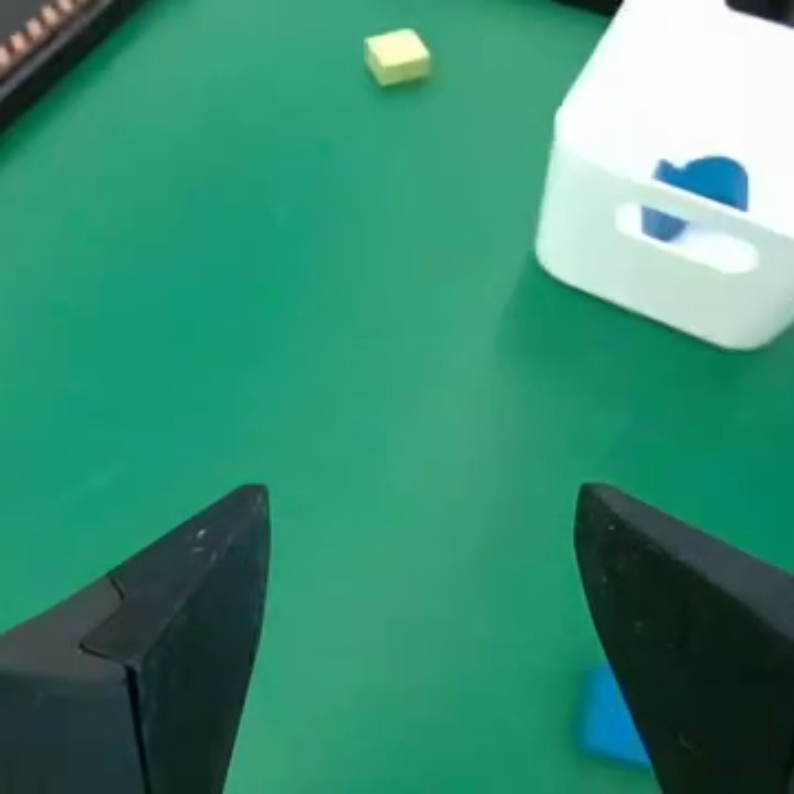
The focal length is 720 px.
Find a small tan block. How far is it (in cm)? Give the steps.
Location: (398, 54)
Edge pixels: (369, 64), (427, 49)
Size in the image = √((427 − 369)² + (64 − 49)²) = 60 px
Physical size ≈ 3.7 cm
Distance = focal length × physical size ÷ size in the image = 720 × 3.7 ÷ 60 = 44.4 cm
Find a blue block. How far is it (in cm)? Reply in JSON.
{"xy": [607, 737], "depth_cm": 24.8}
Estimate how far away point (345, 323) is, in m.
0.347
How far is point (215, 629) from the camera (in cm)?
8.0
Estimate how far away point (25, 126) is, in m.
0.415
